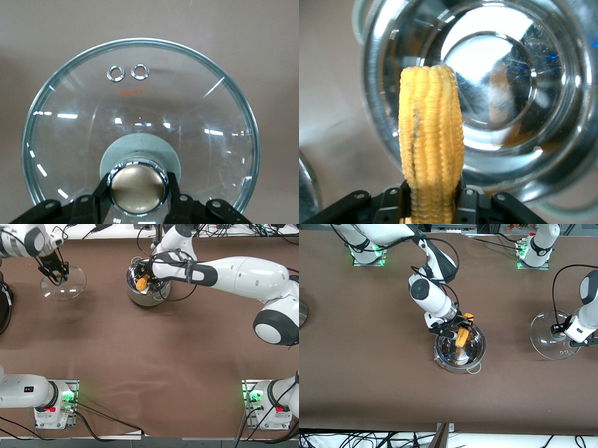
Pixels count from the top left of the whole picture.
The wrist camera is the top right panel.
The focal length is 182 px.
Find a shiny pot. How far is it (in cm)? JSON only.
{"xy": [542, 93], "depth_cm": 21.6}
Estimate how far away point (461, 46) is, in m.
0.246
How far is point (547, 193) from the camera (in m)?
0.192
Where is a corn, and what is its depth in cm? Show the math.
Position in the image: (432, 135)
Opposite edges: (400, 147), (463, 143)
Size in pixels = sqrt((463 - 400)^2 + (147 - 143)^2) = 63 px
True size ≈ 4.3 cm
Depth = focal length * true size / size in pixels = 182 * 4.3 / 63 = 12.4 cm
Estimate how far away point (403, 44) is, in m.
0.229
